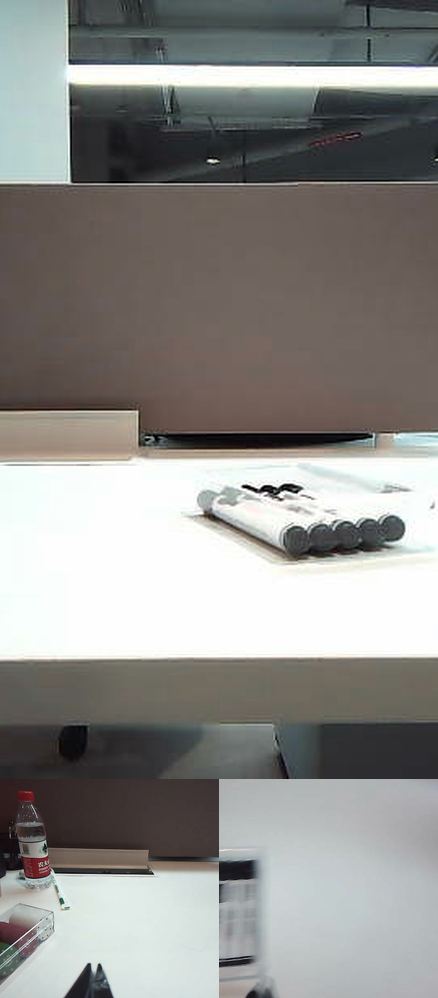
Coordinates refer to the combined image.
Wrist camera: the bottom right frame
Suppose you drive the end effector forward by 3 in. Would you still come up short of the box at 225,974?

yes

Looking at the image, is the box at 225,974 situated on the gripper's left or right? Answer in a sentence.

To bring the tool in line with the box at 225,974, nudge it left.

